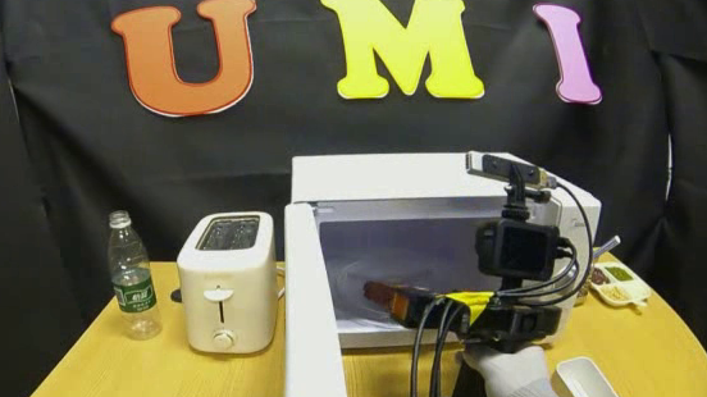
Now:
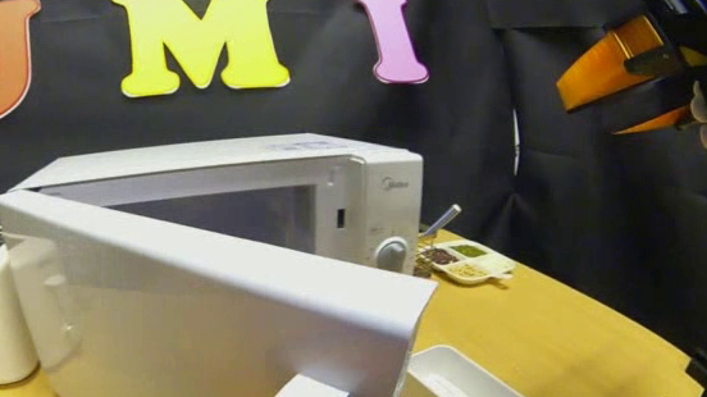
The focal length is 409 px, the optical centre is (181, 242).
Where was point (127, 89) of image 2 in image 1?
[342, 90]
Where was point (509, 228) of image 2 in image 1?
[653, 253]
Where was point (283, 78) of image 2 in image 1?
[479, 90]
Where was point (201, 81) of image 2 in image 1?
[408, 88]
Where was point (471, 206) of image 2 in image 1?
[627, 228]
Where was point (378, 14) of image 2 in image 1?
[558, 32]
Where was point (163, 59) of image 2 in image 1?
[373, 64]
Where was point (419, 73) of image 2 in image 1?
[594, 94]
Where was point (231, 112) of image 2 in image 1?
[431, 118]
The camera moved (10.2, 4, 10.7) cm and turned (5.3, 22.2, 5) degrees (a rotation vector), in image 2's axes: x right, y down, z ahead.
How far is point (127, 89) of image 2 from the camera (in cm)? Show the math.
In image 1: (342, 90)
Lens distortion: too large to triangulate
Depth ≈ 74.1 cm
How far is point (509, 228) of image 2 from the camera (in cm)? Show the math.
In image 1: (653, 253)
Lens distortion: too large to triangulate
Depth ≈ 78.3 cm
